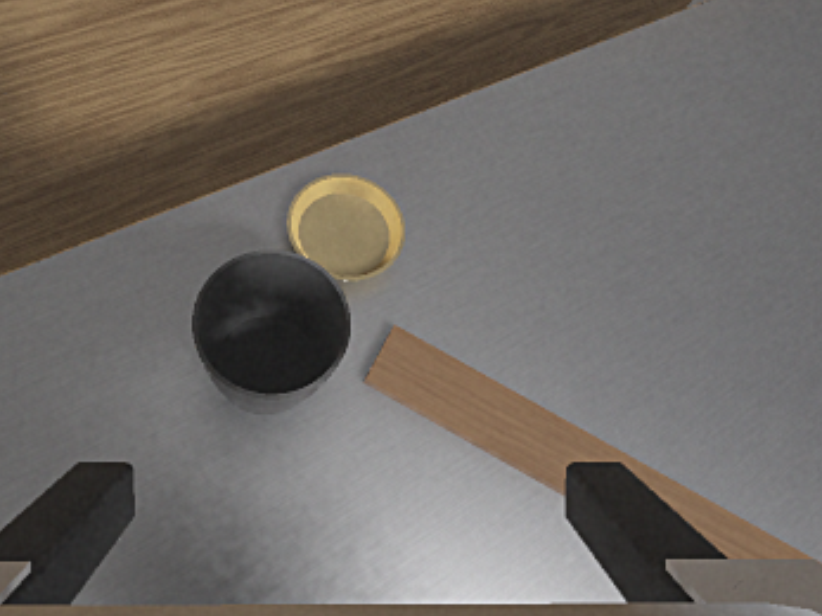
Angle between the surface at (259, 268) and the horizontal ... 86 degrees
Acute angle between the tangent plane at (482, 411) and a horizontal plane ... 0 degrees
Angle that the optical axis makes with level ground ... 65 degrees
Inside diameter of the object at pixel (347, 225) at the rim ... 2 inches
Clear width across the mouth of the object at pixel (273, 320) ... 2 inches
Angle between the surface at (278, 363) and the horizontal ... 0 degrees
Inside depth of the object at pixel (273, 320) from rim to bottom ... 2 inches
